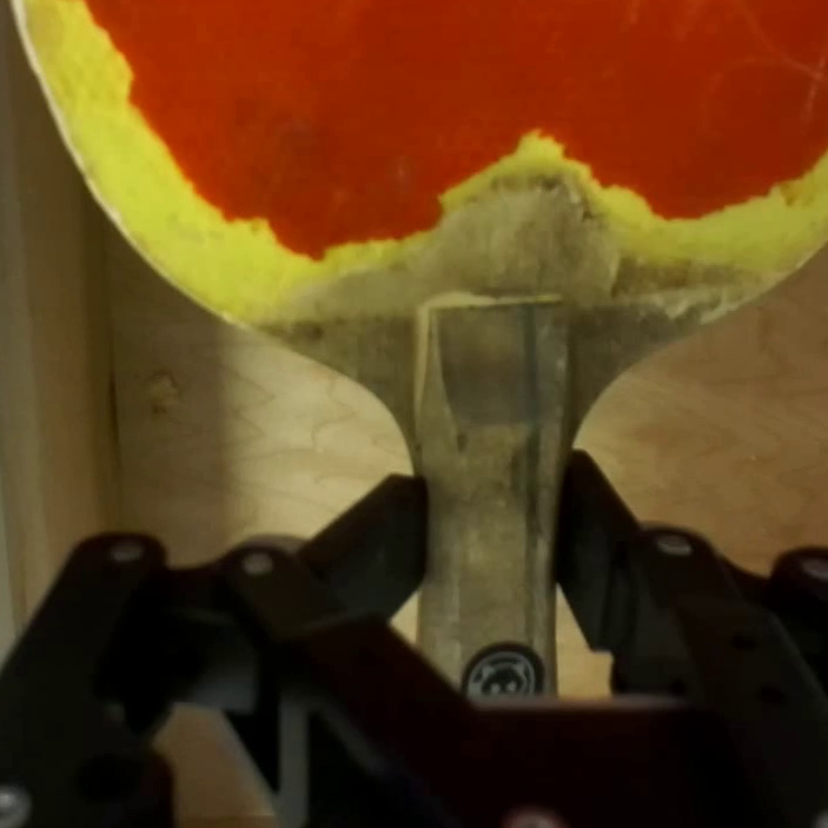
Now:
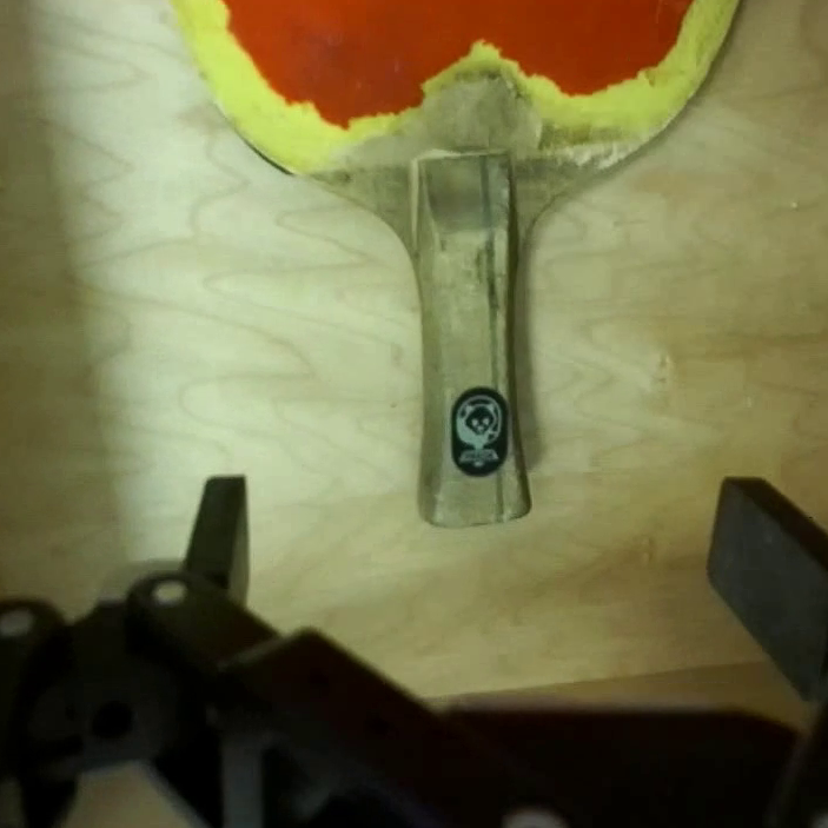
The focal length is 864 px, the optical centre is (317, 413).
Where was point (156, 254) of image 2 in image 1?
[283, 458]
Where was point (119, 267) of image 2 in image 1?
[255, 465]
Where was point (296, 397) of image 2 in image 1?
hidden
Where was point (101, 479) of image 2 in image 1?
hidden
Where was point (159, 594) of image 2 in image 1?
on the gripper
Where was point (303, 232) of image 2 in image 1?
[391, 451]
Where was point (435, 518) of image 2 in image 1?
hidden
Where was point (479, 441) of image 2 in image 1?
hidden
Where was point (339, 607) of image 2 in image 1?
hidden
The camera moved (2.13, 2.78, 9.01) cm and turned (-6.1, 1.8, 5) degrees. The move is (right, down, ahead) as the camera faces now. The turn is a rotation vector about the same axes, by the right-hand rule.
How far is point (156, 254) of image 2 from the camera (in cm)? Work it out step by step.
In image 1: (283, 458)
Lens distortion: small
Without the rotation = (283, 458) rotated by (6.1, -1.8, -5) degrees = (256, 370)
Disparity in y = 370 - 254 = 116 px
Pixels from centre = 370 - 413 = -43 px
Depth = (focal length × move down - pixels from centre × move ahead) / disparity = (864 × 2.78 - (-43) × 9.01) / 116 = (2401.92 - (-387.43)) / 116 = 2789.35 / 116 = 24.0 cm
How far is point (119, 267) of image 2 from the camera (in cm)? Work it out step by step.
In image 1: (255, 465)
Lens distortion: small
Without the rotation = (255, 465) rotated by (6.1, -1.8, -5) degrees = (229, 379)
Disparity in y = 379 - 267 = 112 px
Pixels from centre = 379 - 413 = -34 px
Depth = (focal length × move down - pixels from centre × move ahead) / disparity = (864 × 2.78 - (-34) × 9.01) / 112 = (2401.92 - (-306.34)) / 112 = 2708.26 / 112 = 24.2 cm
